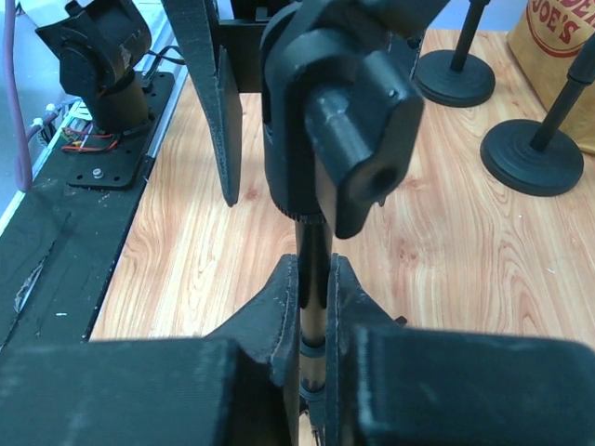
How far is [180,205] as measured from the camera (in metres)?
0.419

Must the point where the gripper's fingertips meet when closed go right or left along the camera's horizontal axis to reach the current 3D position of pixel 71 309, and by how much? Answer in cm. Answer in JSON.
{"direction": "left", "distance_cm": 19.7}

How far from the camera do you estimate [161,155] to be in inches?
18.15

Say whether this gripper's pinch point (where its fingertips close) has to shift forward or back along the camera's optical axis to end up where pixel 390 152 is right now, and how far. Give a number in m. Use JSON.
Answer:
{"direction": "back", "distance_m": 0.080}

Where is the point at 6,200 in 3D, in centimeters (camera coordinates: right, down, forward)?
(-30.2, -2.4, 42.3)

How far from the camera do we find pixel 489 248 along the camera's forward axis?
1.244 feet

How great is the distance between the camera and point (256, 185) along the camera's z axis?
0.432m

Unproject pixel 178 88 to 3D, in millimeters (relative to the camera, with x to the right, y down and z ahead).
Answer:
(-157, -177, 531)

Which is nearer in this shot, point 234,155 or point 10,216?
point 234,155

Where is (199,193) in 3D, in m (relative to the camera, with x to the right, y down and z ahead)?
(-0.103, -0.031, 0.427)

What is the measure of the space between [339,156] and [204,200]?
0.367 meters

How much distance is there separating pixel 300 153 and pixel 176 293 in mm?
307

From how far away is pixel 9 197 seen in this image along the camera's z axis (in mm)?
425

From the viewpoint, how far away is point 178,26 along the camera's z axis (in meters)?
0.179

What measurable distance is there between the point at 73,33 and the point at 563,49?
50.8cm

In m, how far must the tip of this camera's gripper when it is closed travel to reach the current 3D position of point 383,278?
0.231

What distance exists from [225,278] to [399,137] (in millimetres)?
319

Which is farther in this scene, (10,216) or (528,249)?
(10,216)

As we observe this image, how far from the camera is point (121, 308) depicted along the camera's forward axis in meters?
0.355

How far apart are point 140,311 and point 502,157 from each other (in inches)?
15.70

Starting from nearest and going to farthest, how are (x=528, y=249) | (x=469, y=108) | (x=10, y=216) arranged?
(x=528, y=249) < (x=10, y=216) < (x=469, y=108)

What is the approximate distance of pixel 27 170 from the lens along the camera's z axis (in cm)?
42.6

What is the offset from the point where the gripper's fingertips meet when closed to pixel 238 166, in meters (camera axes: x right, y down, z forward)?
(-0.032, -0.048, 0.069)

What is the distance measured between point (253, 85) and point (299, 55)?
16.8 centimetres

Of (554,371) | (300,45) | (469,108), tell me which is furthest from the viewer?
(469,108)

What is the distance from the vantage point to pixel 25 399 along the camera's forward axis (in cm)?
3.2

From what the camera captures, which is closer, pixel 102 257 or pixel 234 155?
pixel 234 155
